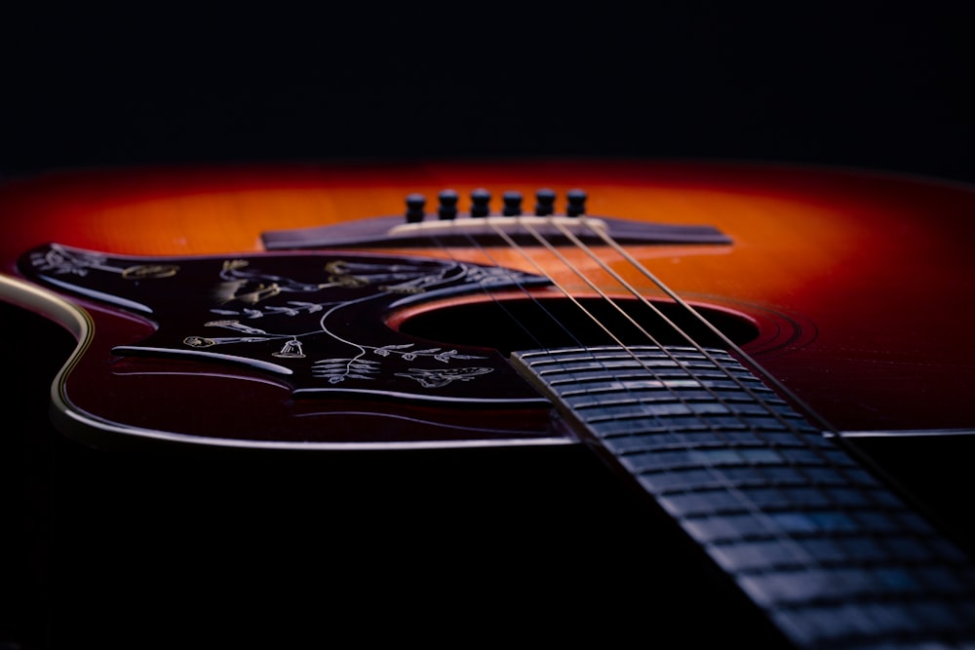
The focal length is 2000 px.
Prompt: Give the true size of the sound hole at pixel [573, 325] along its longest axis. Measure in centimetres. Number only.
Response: 10.2

